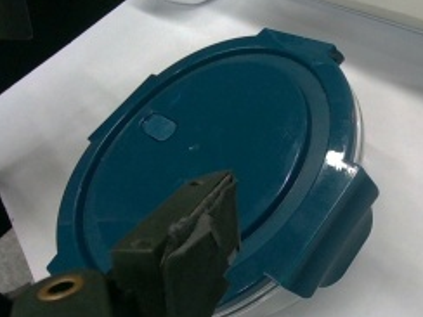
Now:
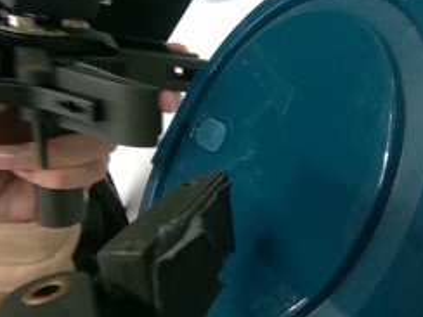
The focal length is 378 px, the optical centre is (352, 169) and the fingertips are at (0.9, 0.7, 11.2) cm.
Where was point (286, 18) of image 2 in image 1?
[235, 59]
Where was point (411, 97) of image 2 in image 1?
[315, 135]
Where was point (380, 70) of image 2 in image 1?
[299, 113]
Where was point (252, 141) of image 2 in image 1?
[195, 139]
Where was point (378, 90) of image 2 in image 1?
[296, 126]
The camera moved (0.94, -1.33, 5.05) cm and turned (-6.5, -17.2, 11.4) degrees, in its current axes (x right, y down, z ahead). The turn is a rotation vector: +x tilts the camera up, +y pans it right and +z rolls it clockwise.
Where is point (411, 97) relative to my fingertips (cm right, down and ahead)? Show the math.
In image 1: (315, 135)
Lens distortion: small
With the camera's turn undone = (315, 135) rotated by (6.5, 17.2, -11.4) degrees = (419, 87)
Parallax in y = 87 − 97 = -10 px
Pixels from centre = 87 − 169 = -82 px
Depth = (focal length × move down − pixels from centre × move ahead) ÷ parallax = (378 × (-1.33) − (-82) × 5.05) ÷ (-10) = (-502.74 − (-414.1)) ÷ (-10) = -88.64 ÷ (-10) = 8.9 cm
Right of the camera = (x − centre x) × depth ÷ focal length = (411 − 352) × 8.9 ÷ 378 = 1.4 cm
Down from the camera = (y − centre y) × depth ÷ focal length = (97 − 169) × 8.9 ÷ 378 = -1.7 cm
Offset = (right, down, depth) − fingertips = (1.4, -1.7, 8.9) − (0.9, 0.7, 11.2) = (0.5, -2.4, -2.3) cm
Would closing now pinch that exact spot? no
